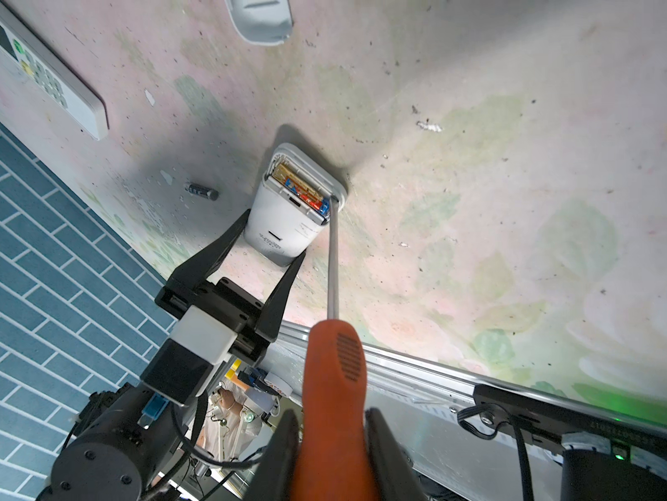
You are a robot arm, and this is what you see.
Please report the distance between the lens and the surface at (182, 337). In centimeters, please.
Roughly 16.1 centimeters.

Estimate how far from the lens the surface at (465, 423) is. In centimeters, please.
I'd say 26.4 centimeters.

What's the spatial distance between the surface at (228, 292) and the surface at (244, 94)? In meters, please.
Approximately 0.168 meters.

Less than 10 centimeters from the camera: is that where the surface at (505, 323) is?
no

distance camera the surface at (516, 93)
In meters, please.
I'd say 0.112 meters.

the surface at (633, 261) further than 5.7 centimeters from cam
yes

